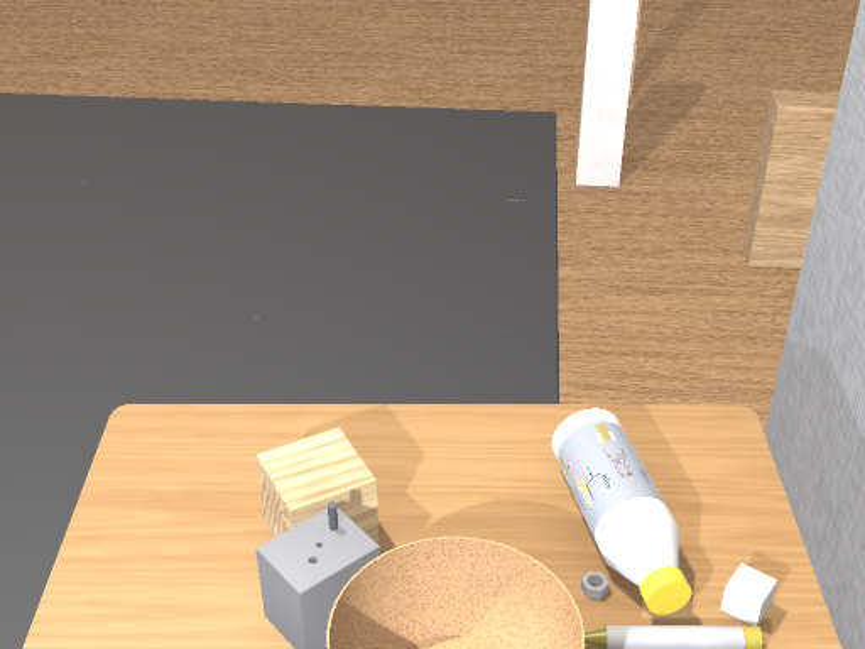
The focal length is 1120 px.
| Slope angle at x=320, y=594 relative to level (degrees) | 89 |
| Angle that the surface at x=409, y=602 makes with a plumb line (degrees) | 18 |
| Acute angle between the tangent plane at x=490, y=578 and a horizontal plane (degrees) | 80 |
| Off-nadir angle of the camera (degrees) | 55 |
